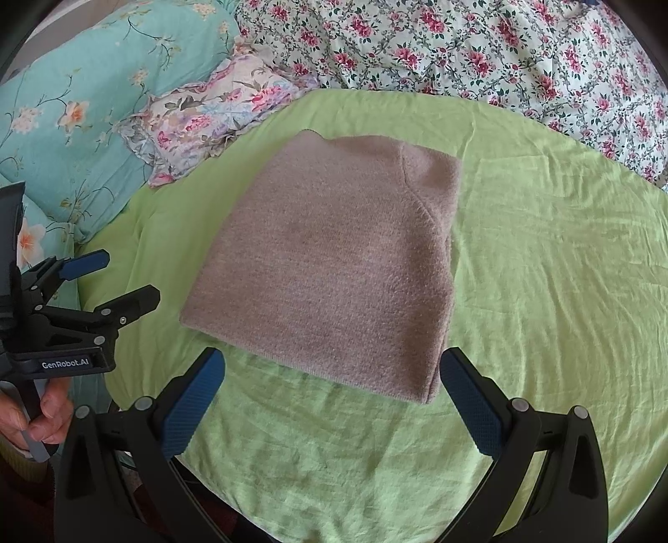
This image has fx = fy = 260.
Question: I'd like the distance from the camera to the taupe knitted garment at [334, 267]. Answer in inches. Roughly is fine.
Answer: Around 8 inches

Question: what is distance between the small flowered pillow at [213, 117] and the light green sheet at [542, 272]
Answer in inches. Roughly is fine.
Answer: Around 25 inches

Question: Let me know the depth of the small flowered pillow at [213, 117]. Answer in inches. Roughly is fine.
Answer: Around 17 inches

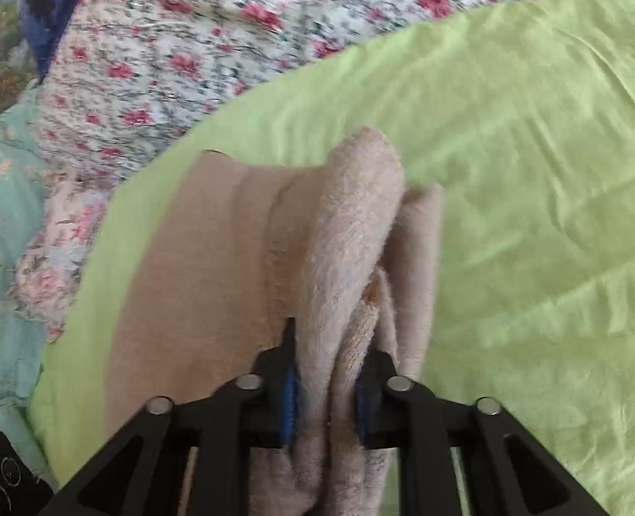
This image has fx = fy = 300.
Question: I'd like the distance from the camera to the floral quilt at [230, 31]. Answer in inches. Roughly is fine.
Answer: Around 11 inches

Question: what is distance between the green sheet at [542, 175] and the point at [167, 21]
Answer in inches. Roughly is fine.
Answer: Around 17 inches

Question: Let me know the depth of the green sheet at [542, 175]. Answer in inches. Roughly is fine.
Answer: Around 5 inches

